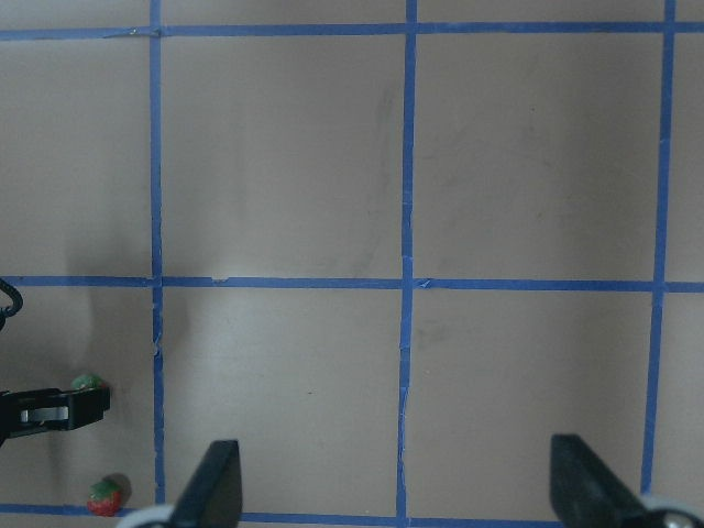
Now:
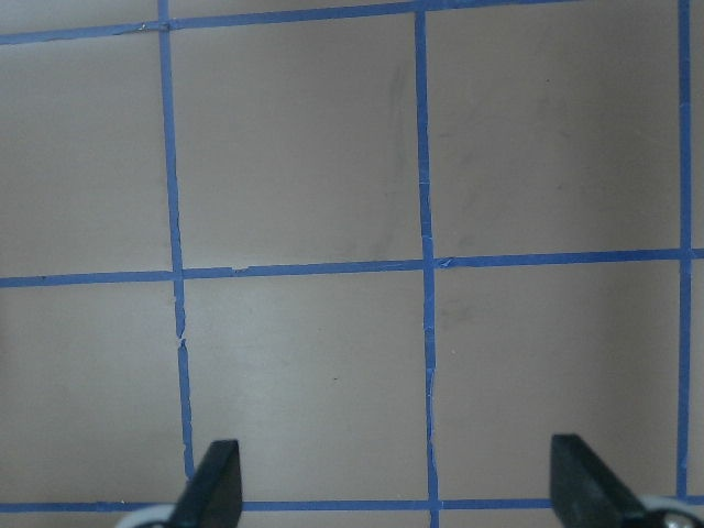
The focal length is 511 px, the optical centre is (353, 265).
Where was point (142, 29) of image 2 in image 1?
[133, 33]
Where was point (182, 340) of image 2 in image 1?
[158, 348]
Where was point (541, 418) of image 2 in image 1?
[511, 441]
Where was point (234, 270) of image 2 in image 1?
[214, 280]
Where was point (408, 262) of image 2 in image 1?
[387, 281]
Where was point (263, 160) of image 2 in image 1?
[248, 172]
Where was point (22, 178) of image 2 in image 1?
[4, 177]
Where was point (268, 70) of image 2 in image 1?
[258, 83]
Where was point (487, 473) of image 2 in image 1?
[455, 492]
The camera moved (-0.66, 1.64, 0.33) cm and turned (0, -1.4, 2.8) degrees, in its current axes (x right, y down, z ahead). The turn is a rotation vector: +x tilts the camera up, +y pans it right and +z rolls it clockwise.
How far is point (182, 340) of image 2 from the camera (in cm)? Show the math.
Match in image 1: (158, 348)
Lens distortion: small
Corrected for the turn = (158, 348) rotated by (0, 1.4, -2.8) degrees = (176, 356)
Parallax in y = 356 - 340 = 16 px
Pixels from centre = 356 - 265 = 91 px
Depth = (focal length * move down - pixels from centre * move ahead) / parallax = (511 * 1.64 - 91 * 0.33) / 16 = (838.04 - 30.03) / 16 = 808.01 / 16 = 50.5 cm
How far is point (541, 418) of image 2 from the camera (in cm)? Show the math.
Match in image 1: (511, 441)
Lens distortion: small
Corrected for the turn = (511, 441) rotated by (0, 1.4, -2.8) degrees = (533, 434)
Parallax in y = 434 - 418 = 16 px
Pixels from centre = 434 - 265 = 169 px
Depth = (focal length * move down - pixels from centre * move ahead) / parallax = (511 * 1.64 - 169 * 0.33) / 16 = (838.04 - 55.77) / 16 = 782.27 / 16 = 48.9 cm
